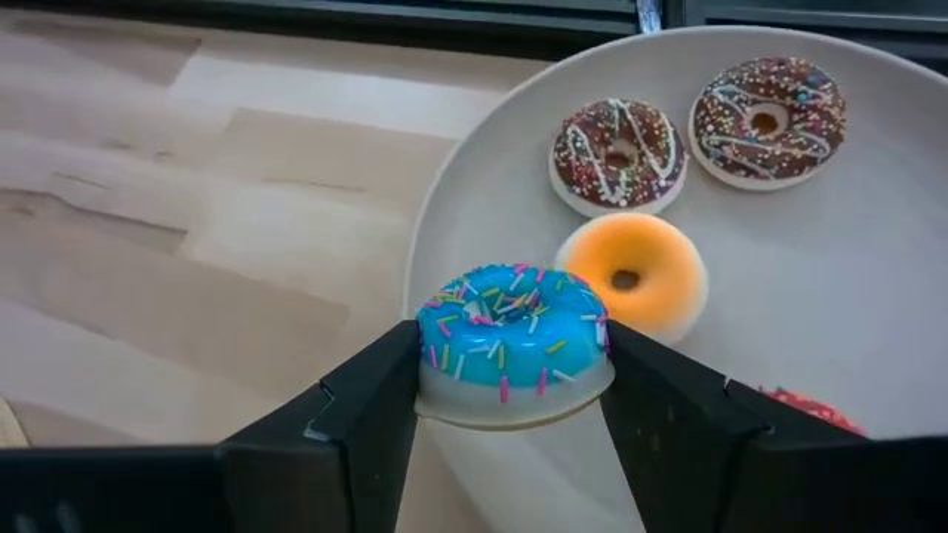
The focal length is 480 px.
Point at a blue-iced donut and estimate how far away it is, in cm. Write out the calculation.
Position in the image: (513, 345)
Edges: (420, 345), (604, 349)
Span in pixels = √((604 − 420)² + (349 − 345)²) = 184 px
Real span ≈ 3.5 cm
Depth = focal length × real span ÷ span in pixels = 480 × 3.5 ÷ 184 = 9.1 cm
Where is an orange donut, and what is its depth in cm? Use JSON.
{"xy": [637, 274], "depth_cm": 16.1}
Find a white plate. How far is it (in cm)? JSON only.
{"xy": [889, 310], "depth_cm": 14.6}
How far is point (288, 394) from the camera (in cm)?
18.4
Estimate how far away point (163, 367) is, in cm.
19.9
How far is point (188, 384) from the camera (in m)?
0.19
